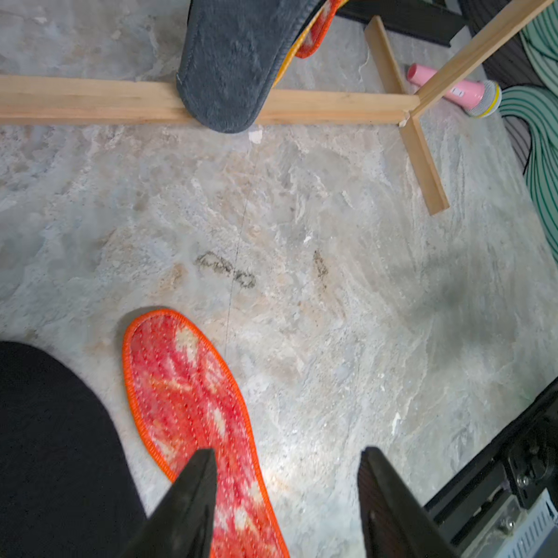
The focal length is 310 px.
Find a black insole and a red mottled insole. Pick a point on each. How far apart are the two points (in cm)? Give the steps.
Black insole: at (35, 461), depth ~ 19.0 cm
Red mottled insole: at (186, 401), depth ~ 23.6 cm
Gap in the image plane ~ 8.0 cm
Depth gap = 23.6 - 19.0 = 4.6 cm
Distance = sqrt(gap in the image plane**2 + depth gap**2) = sqrt(8.0**2 + 4.6**2) = 9.2 cm
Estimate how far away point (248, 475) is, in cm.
24.4
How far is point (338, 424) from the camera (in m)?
0.298
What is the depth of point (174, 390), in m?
0.233
